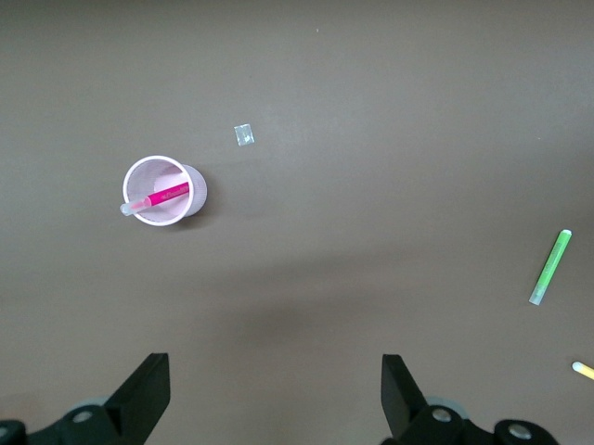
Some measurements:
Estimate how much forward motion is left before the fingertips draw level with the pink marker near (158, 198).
32.4 centimetres
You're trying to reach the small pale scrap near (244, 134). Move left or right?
left
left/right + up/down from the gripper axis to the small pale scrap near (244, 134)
left: 7.5 centimetres / up: 16.8 centimetres
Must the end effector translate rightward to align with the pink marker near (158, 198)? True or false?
false
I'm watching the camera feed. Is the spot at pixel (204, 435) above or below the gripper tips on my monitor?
below
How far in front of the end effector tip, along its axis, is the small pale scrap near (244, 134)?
39.9 centimetres
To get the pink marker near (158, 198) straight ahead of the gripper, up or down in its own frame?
up
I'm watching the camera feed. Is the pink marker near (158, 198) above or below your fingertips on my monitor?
above
